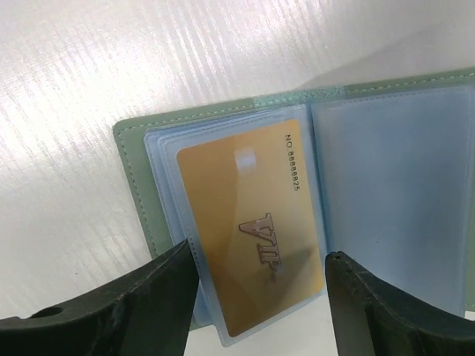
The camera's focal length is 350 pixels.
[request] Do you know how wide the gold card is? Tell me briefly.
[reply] Around 0.052 m, I'd say.
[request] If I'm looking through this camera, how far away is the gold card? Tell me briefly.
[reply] Maybe 0.144 m.
